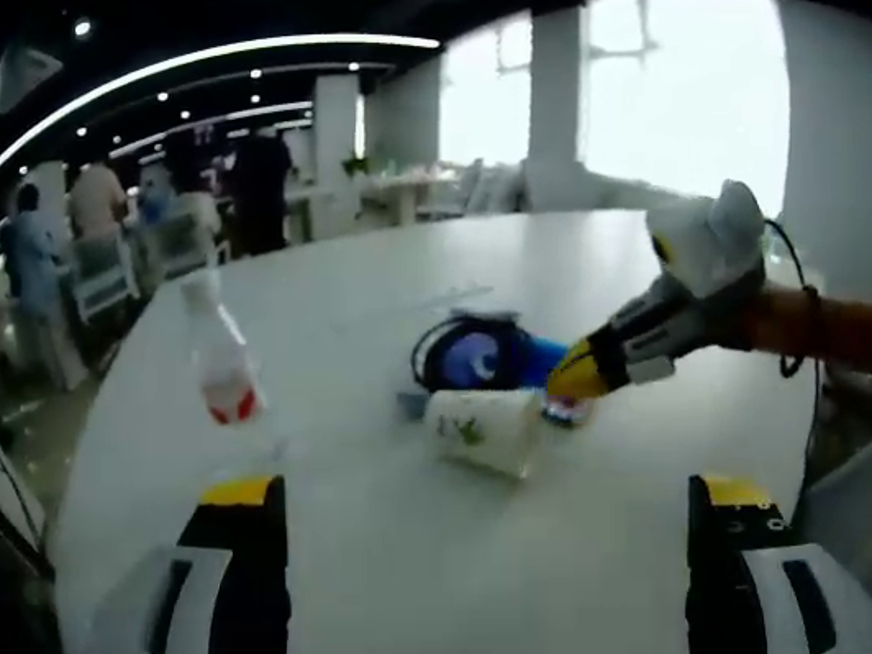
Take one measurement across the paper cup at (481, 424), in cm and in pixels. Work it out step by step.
True span ≈ 5.8 cm
Endpoints: (481, 390), (481, 466)
Span in pixels = 466 - 390 = 76 px
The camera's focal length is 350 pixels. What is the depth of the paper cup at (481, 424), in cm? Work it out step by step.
Distance from the camera = focal length * true span / span in pixels = 350 * 5.8 / 76 = 26.7 cm
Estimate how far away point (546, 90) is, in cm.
258.2
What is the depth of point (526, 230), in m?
1.096
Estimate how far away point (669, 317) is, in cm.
22.9
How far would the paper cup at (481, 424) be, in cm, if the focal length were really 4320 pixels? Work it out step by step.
Distance from the camera = focal length * true span / span in pixels = 4320 * 5.8 / 76 = 329.7 cm
